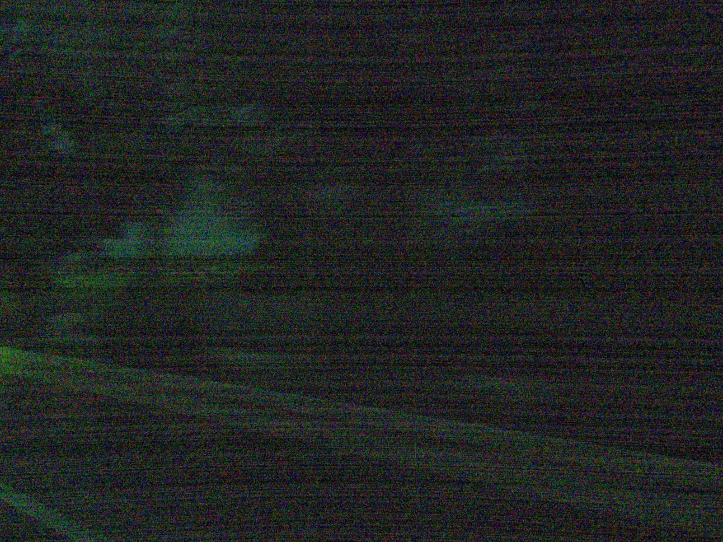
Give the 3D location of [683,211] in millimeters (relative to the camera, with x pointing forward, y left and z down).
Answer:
(3652, -2546, -452)

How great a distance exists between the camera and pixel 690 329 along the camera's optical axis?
3788 mm

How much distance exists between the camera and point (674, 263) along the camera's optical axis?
12.0ft

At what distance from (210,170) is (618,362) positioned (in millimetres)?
7280

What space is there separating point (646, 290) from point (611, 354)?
631 millimetres

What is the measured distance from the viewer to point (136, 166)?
794 cm

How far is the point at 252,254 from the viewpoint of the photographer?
5155cm

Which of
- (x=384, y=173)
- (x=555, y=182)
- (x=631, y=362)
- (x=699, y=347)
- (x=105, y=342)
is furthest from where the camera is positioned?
(x=105, y=342)

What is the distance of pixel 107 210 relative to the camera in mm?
10569

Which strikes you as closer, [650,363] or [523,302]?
[650,363]

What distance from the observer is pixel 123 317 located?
799 centimetres

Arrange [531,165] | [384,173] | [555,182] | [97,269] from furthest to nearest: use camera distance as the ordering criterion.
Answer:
1. [97,269]
2. [384,173]
3. [531,165]
4. [555,182]

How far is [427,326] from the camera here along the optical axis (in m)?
5.04

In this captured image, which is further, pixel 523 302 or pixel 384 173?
pixel 384 173

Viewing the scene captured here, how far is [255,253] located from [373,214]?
4704 centimetres

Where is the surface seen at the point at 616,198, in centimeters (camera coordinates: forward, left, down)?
(469, -261, -71)

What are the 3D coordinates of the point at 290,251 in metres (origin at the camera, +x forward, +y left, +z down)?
(6.35, 1.02, -0.27)

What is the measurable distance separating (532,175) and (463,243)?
48.0 inches

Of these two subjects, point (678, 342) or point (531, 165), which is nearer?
point (678, 342)

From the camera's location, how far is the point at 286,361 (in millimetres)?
13200

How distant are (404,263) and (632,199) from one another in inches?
89.5

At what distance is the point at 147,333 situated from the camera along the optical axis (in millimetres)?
7582

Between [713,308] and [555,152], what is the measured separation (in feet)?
5.88
